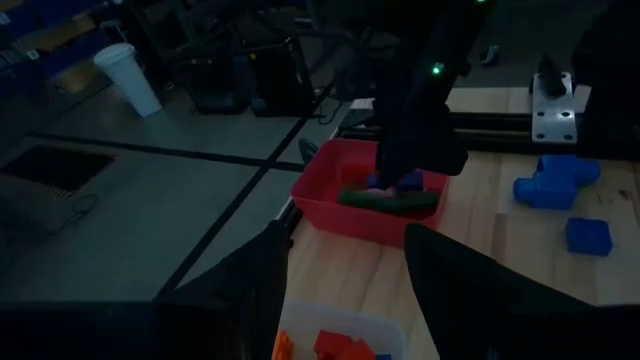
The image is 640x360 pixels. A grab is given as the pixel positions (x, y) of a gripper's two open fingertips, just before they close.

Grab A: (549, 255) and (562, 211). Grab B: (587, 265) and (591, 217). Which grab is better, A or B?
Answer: B

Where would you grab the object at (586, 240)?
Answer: [[553, 235], [621, 243]]

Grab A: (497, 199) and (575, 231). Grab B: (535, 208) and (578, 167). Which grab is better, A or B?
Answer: B

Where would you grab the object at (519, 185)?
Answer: [[522, 172], [585, 200]]

